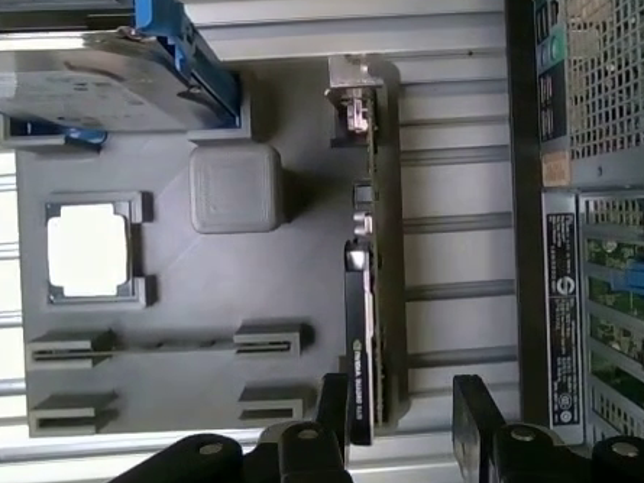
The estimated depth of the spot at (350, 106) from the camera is 24.8 cm.
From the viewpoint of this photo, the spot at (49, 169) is 32.9 cm away.
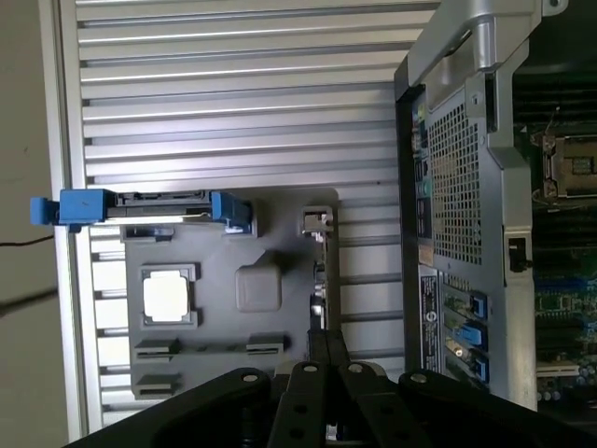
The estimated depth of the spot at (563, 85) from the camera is 35.5 cm.
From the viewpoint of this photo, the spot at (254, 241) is 37.2 cm away.
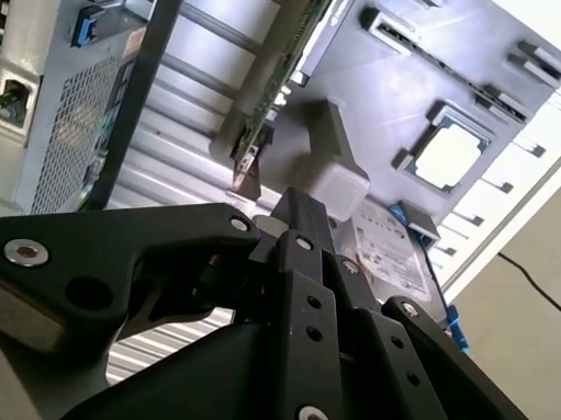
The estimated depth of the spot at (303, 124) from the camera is 35.7 cm.
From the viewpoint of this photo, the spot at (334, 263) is 12.3 cm away.
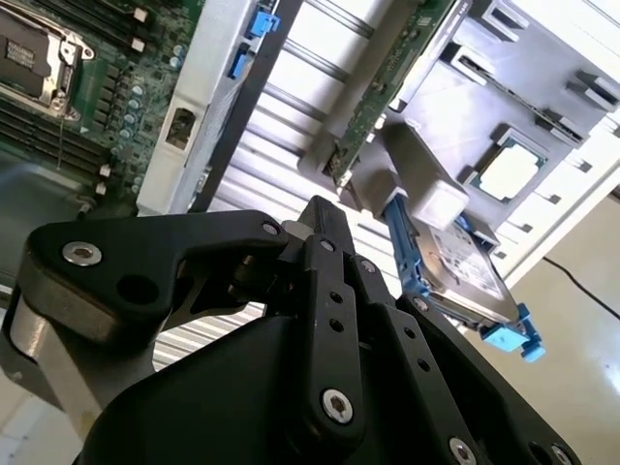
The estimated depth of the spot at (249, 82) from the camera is 31.5 cm.
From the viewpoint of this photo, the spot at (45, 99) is 31.5 cm away.
